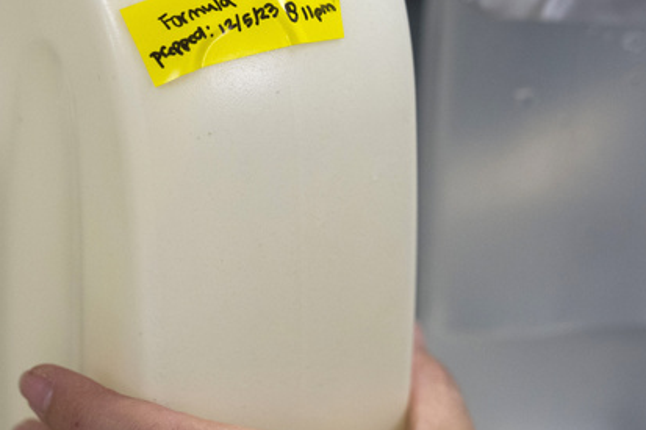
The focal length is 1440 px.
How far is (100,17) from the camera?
1.58 feet

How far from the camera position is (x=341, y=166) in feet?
1.71

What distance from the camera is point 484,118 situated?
0.70 m

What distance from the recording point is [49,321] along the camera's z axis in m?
0.58

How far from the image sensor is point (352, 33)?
0.52m

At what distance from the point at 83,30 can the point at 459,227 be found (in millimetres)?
281

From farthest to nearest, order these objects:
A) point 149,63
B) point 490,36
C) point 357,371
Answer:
point 490,36 > point 357,371 > point 149,63

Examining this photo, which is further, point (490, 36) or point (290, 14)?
point (490, 36)

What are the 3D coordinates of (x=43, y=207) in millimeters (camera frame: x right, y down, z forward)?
(-108, -3, 554)

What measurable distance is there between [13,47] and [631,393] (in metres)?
0.39

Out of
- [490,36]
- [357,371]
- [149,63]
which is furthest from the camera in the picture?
[490,36]

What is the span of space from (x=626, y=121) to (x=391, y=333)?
187 millimetres

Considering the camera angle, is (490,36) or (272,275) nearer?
(272,275)

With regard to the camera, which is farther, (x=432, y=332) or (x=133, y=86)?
(x=432, y=332)

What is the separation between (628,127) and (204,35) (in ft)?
0.89

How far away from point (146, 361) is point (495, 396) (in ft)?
0.93

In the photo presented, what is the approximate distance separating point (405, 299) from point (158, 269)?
4.5 inches

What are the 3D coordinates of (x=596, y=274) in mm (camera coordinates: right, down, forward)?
(135, 29, 718)

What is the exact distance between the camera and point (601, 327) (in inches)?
28.9

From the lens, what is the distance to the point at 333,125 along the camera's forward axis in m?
0.52

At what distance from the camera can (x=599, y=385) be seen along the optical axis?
0.75m

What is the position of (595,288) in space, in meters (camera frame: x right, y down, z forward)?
(0.13, 0.04, 0.72)

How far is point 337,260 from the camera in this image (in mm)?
537
